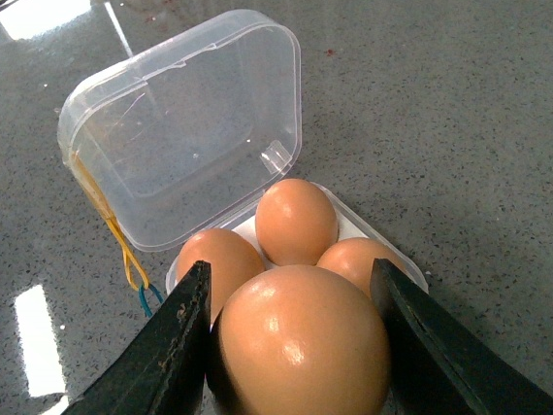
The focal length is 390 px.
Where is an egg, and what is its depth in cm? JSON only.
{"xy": [301, 337], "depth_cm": 7.6}
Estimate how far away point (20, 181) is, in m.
0.325
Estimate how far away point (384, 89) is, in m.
0.314
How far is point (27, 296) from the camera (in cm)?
24.2
